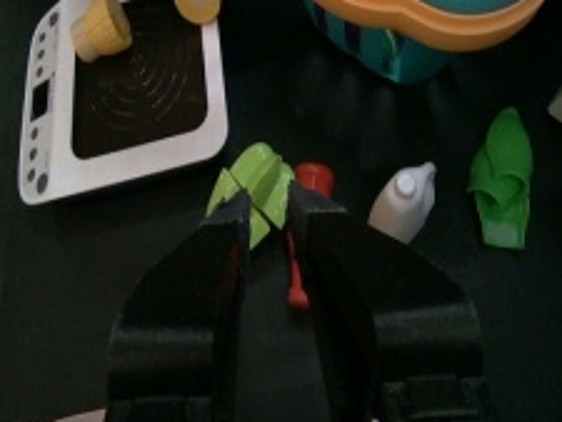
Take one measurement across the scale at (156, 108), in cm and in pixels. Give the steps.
Real size ~ 17.9 cm
Edges: (22, 105), (221, 58)
Apparent size = sqrt((221 - 22)**2 + (105 - 58)**2) = 204 px
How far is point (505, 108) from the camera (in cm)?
29.6
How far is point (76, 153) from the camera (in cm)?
30.6
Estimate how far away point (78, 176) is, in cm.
29.9
